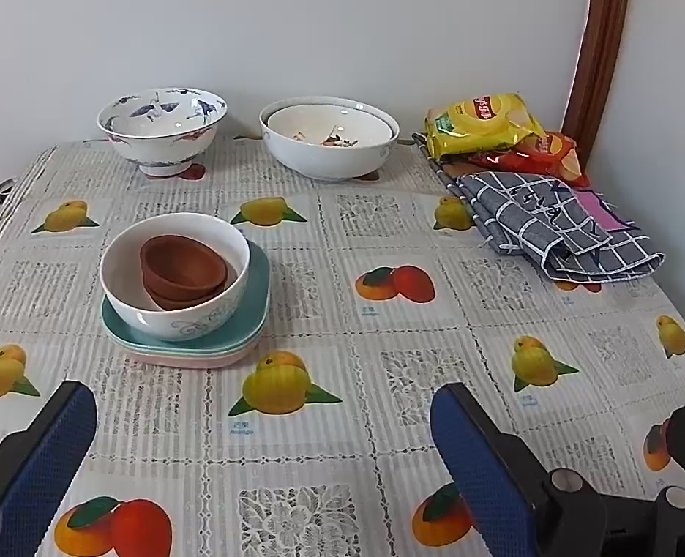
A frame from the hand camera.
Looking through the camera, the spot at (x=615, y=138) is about 72.7 centimeters away.
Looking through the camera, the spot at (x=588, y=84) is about 72.7 centimeters away.
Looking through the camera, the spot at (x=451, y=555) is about 26.5 centimeters away.
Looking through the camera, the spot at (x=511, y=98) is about 64.4 centimeters away.
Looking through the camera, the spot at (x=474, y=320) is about 44.3 centimeters away.
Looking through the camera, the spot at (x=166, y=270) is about 35.3 centimeters away.
